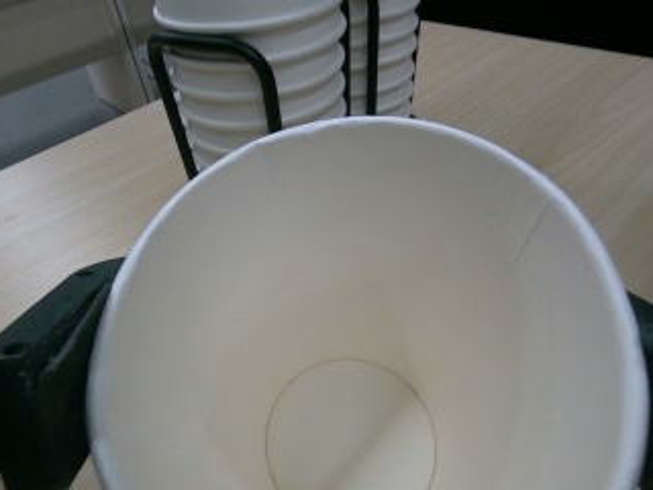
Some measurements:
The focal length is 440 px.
If I'm looking through this camera, how far away is pixel 411,288 (cm)? No need to be exact. Answer: 10 cm
Depth-wise, the cup near 368,315 or pixel 623,462: which comes first? Answer: pixel 623,462
is pixel 341,109 closer than 52 cm to the camera
Write 1 for yes and 0 for no. Answer: 1
Which is the more distant of pixel 623,362 and pixel 409,335? Answer: pixel 409,335
Can you tell me which is farther away, pixel 472,70 or pixel 500,231? Answer: pixel 472,70
